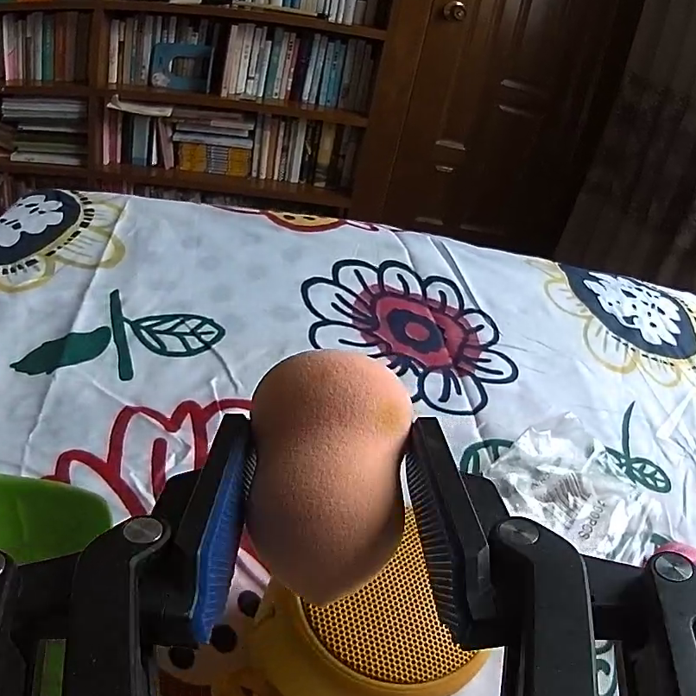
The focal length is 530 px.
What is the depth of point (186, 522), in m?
0.08
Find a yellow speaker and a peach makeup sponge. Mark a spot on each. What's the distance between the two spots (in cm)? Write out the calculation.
Yellow speaker: at (357, 662), depth ≈ 11.2 cm
Peach makeup sponge: at (332, 416), depth ≈ 10.0 cm
Difference in the image plane ≈ 7.1 cm
Depth difference = 11.2 - 10.0 = 1.2 cm
Total distance = sqrt(difference in the image plane^2 + depth difference^2) = sqrt(7.1^2 + 1.2^2) = 7.2 cm
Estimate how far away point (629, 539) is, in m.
0.24
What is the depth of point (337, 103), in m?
1.46
